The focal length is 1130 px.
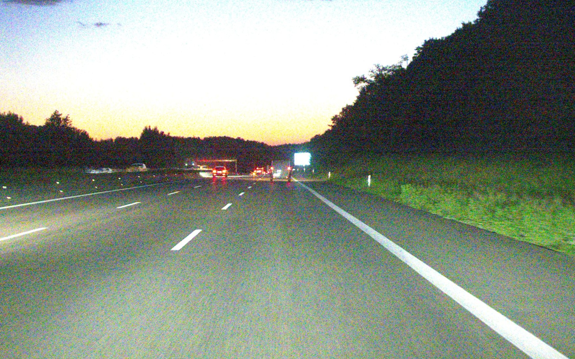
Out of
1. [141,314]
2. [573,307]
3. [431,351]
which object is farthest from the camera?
[573,307]

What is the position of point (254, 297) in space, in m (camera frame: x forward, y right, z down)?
(12.96, -0.37, 1.34)

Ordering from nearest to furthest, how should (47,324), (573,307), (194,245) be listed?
(47,324), (573,307), (194,245)

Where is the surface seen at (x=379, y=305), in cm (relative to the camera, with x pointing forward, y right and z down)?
(1226, 100, 135)

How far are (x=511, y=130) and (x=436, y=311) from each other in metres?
53.8

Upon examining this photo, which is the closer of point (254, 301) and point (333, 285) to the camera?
point (254, 301)

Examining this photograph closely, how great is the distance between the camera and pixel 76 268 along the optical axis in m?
16.1

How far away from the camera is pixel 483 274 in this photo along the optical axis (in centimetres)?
1609

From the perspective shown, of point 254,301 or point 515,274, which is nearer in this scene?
point 254,301

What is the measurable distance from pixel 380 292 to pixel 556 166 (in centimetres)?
3072

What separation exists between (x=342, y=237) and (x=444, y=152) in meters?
56.7

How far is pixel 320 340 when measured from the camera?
985cm

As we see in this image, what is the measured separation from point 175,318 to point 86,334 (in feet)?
4.31

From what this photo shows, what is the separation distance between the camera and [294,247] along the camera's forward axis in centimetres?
2081

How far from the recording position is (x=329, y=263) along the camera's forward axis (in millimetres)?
17237

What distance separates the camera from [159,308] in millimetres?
11810

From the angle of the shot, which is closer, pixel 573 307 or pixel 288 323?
pixel 288 323

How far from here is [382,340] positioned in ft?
32.5

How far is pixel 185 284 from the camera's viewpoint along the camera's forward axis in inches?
559

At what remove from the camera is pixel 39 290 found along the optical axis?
13.3 m

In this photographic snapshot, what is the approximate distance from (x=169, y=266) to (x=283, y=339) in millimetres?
6939

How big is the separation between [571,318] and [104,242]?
11.7 meters

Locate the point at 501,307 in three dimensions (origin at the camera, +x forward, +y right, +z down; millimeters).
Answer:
(12289, 2319, 1378)
